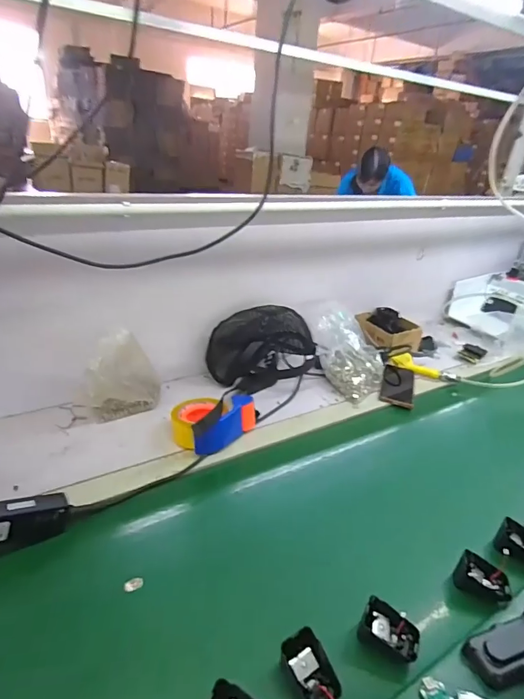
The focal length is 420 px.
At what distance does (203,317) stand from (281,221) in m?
0.323

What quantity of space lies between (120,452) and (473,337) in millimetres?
1092

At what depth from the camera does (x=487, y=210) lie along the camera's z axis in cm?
112.8

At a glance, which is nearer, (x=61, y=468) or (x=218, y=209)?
(x=61, y=468)

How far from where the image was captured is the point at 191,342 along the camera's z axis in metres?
1.009

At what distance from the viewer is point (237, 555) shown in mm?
640

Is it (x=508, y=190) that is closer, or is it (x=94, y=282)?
(x=94, y=282)

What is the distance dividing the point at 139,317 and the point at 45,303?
0.207 metres

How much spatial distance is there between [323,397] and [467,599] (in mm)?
468

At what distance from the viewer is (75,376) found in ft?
2.772

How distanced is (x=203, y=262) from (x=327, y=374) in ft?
1.304

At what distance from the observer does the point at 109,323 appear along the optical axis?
0.887 m

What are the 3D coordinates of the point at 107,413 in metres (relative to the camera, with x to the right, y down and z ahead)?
(-0.305, 0.125, 0.826)

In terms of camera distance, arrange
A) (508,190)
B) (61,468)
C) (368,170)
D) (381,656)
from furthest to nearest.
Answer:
1. (368,170)
2. (508,190)
3. (61,468)
4. (381,656)

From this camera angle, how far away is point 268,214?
3.445 feet

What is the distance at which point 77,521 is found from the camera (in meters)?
0.609

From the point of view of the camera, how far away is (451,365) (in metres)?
1.149

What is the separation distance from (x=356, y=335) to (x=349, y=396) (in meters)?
0.159

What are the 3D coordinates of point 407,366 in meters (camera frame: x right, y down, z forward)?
(0.380, 0.045, 1.099)

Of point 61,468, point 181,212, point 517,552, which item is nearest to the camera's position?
point 517,552

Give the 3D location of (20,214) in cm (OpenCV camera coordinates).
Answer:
(-32.6, -18.3, 56.6)

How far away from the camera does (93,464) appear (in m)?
0.752

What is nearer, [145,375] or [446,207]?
[145,375]
